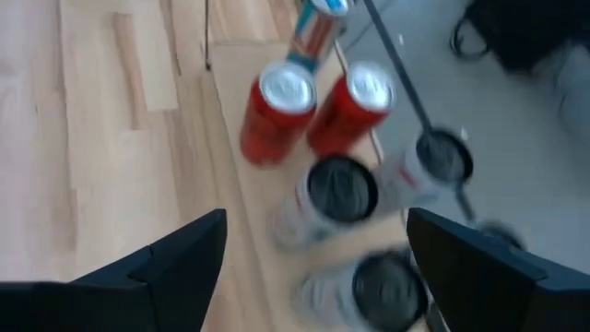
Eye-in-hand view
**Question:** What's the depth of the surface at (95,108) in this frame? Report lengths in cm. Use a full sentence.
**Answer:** The depth of the surface at (95,108) is 38.5 cm.

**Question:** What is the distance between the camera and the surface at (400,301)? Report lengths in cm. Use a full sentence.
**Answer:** The camera is separated from the surface at (400,301) by 19.2 cm.

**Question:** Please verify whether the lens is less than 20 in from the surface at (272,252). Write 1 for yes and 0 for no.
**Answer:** 1

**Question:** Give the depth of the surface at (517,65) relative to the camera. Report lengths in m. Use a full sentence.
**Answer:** The camera sees the surface at (517,65) at a depth of 1.960 m.

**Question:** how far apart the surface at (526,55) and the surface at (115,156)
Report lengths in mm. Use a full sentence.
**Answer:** Measured in 3D, the distance from the surface at (526,55) to the surface at (115,156) is 2413 mm.

